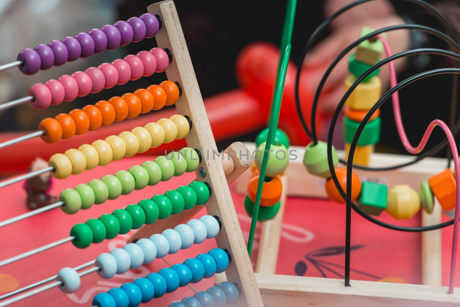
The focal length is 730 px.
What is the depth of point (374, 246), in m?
0.44
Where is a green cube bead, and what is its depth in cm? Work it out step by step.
Position in the image: (366, 133)
Opposite edges: (343, 130), (380, 132)
Size in pixels = sqrt((380 - 343)**2 + (132 - 130)**2) = 37 px
Real size ~ 2.3 cm
Distance from the camera = focal length * real size / size in pixels = 730 * 2.3 / 37 = 45.4 cm
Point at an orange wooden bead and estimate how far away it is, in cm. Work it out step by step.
Position in the image: (444, 189)
Opposite edges: (440, 172), (449, 209)
Size in pixels = sqrt((449 - 440)**2 + (209 - 172)**2) = 38 px
Real size ~ 2.2 cm
Distance from the camera = focal length * real size / size in pixels = 730 * 2.2 / 38 = 42.3 cm
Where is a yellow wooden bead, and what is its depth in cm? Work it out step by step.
Position in the image: (363, 92)
Opposite edges: (345, 101), (381, 86)
Size in pixels = sqrt((381 - 345)**2 + (101 - 86)**2) = 39 px
Real size ~ 2.4 cm
Distance from the camera = focal length * real size / size in pixels = 730 * 2.4 / 39 = 44.9 cm
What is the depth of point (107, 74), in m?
0.35
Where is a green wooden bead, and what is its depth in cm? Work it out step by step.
Position in the image: (318, 159)
Opposite edges: (312, 142), (323, 177)
Size in pixels = sqrt((323 - 312)**2 + (177 - 142)**2) = 37 px
Real size ~ 2.1 cm
Distance from the camera = focal length * real size / size in pixels = 730 * 2.1 / 37 = 41.4 cm
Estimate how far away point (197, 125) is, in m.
0.37
